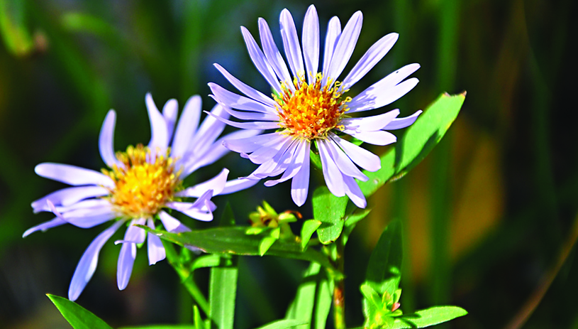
what depth is the purple aster flower at (140, 185) at
No need to be exact.
~104 mm
i need the depth for the white petal at (72, 175)
No need to be exact.
~109 mm
distance from camera to the narrow petal at (89, 262)? No need to be exact.
~99 mm
From the camera, how far is point (555, 56)? No need to be exact.
~139 mm
The lance-shaped leaf at (241, 244) and the white petal at (72, 175): distance? No need to be exact.
~37 mm
Is the camera closer to point (211, 237) than to the yellow disc floret at (142, 182)? Answer yes or no.
Yes
Figure out whether the small green leaflet at (415, 142) or point (541, 91) is nearer the camera.
The small green leaflet at (415, 142)
